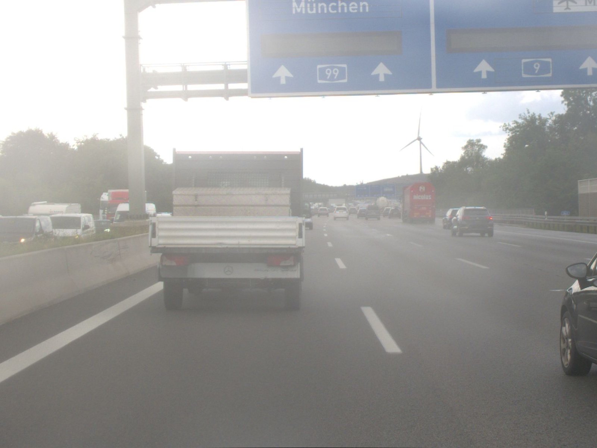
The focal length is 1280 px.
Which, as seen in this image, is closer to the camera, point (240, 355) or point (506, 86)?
point (240, 355)

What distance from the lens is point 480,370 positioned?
1216 centimetres

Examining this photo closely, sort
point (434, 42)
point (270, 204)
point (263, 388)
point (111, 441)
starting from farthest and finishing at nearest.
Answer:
point (434, 42)
point (270, 204)
point (263, 388)
point (111, 441)

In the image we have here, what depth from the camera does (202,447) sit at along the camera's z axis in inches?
318

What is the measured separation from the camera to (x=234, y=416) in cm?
936

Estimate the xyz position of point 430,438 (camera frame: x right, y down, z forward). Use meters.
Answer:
(0.87, 1.41, 8.45)

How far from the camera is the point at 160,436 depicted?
333 inches

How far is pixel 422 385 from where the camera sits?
1102 centimetres

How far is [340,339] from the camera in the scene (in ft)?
48.8

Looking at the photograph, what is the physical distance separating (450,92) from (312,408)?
36.4 m

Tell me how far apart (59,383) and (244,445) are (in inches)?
124

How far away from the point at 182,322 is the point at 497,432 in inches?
301

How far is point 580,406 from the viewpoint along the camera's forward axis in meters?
9.90

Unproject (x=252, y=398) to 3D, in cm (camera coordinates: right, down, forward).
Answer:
(-36, 138, 1019)

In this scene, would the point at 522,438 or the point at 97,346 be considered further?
the point at 97,346

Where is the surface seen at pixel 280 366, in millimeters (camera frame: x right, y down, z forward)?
(-171, 1368, 12333)

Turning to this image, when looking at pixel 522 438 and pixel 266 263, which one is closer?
pixel 522 438

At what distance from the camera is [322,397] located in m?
10.2

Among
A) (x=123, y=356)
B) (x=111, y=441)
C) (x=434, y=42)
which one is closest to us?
(x=111, y=441)

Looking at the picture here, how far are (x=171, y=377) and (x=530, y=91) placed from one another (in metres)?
35.6

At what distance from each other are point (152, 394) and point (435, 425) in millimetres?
2545

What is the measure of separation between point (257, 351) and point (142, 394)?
128 inches

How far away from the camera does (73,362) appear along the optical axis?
500 inches
